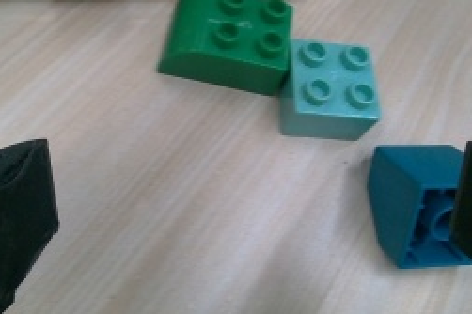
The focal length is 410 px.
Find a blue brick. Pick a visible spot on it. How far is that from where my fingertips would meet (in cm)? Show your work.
Where the fingertips would meet: at (250, 160), depth ≈ 11.4 cm
Blue brick: at (414, 175), depth ≈ 12.7 cm
Forward = object depth − fingertip depth = 12.7 − 11.4 = 1.3 cm
Right of the fingertips ≈ 5.2 cm
Down from the fingertips ≈ 0.6 cm
Total distance = √(forward² + right² + down²) = √(1.3² + 5.2² + 0.6²) = 5.4 cm
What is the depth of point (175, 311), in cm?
12.7
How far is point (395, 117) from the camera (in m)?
0.169
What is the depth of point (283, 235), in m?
0.142
